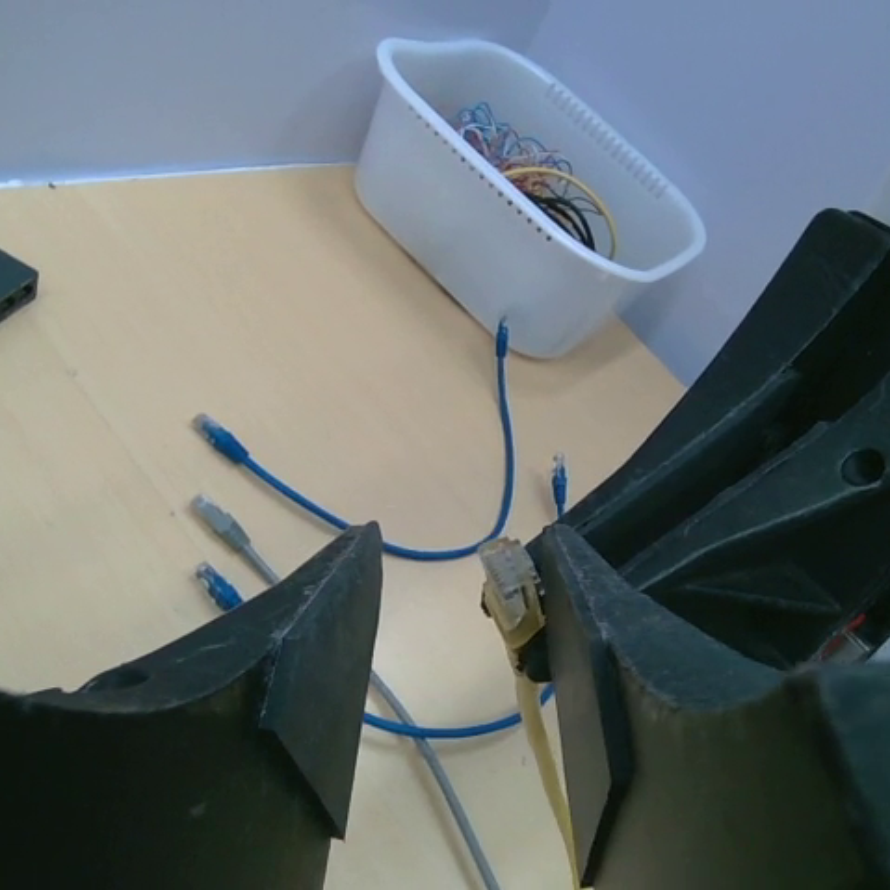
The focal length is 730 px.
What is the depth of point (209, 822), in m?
0.063
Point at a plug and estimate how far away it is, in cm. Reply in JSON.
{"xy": [511, 591], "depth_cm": 14.5}
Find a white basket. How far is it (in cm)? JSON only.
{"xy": [521, 205], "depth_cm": 61.2}
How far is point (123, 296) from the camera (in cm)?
53.6
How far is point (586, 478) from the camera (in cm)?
67.4
